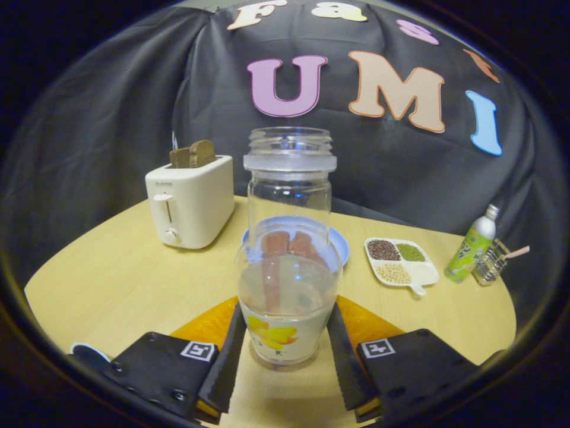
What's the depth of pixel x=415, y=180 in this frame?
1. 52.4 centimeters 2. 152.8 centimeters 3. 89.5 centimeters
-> 1
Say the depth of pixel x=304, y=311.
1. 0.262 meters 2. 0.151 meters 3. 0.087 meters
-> 3
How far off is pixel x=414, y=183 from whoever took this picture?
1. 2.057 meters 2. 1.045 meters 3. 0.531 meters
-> 3
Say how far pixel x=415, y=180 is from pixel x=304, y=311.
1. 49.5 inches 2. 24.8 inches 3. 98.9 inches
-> 2
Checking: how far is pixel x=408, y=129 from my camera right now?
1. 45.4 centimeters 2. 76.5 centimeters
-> 1
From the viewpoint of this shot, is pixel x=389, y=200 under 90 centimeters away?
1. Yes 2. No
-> 1
